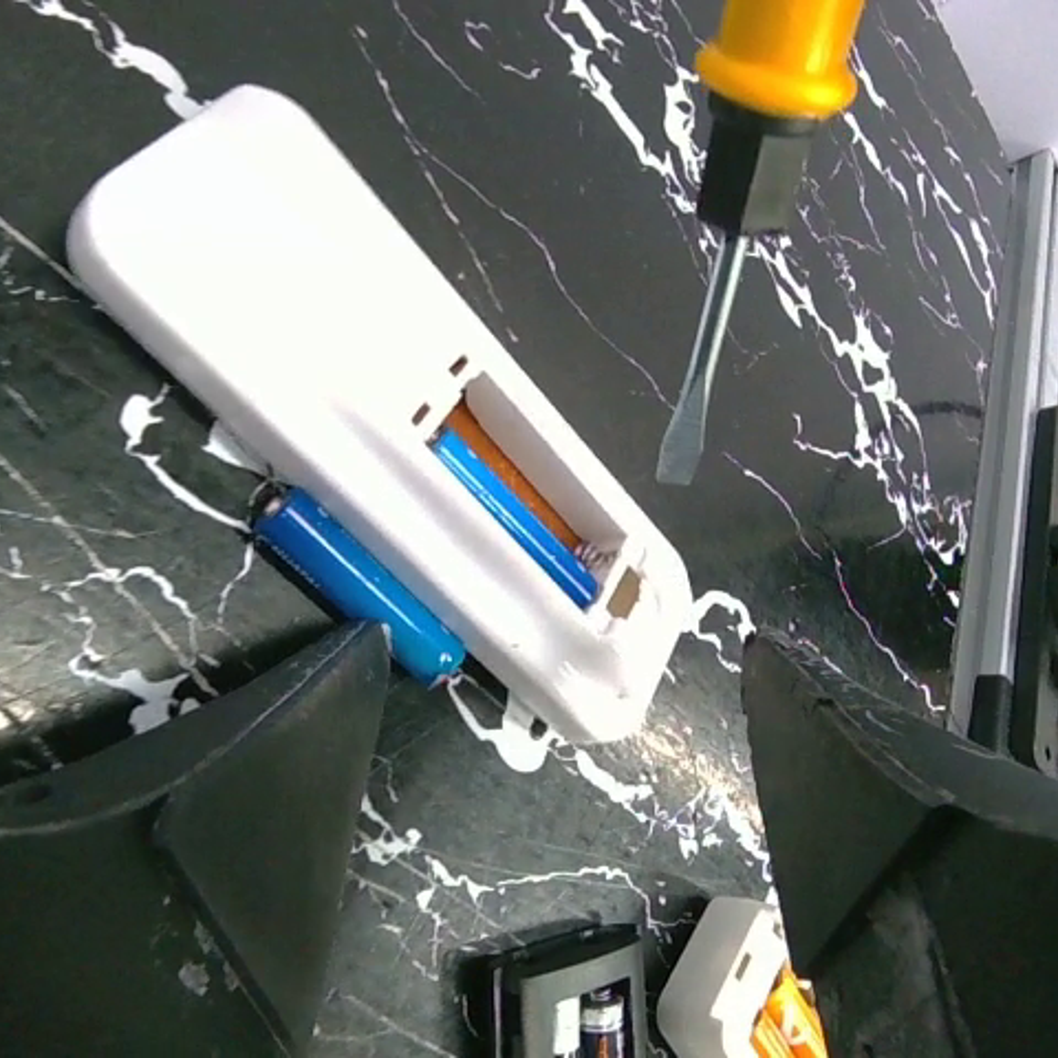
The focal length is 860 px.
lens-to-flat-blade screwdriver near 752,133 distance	10.1 cm.
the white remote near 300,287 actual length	12.9 cm.
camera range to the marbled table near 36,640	11.9 cm.
